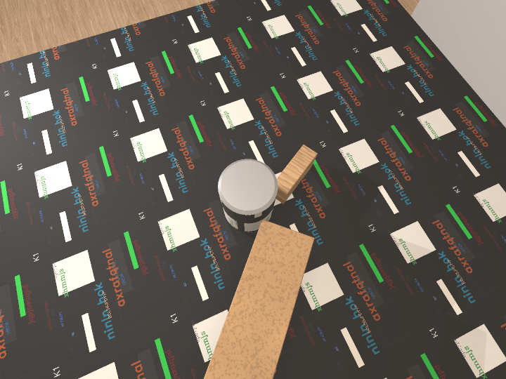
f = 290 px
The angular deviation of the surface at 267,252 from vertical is 90 deg.
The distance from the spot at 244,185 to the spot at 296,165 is 4 in.
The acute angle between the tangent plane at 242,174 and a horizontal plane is 0 deg.
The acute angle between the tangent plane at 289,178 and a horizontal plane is 0 deg.
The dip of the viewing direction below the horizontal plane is 70 deg.
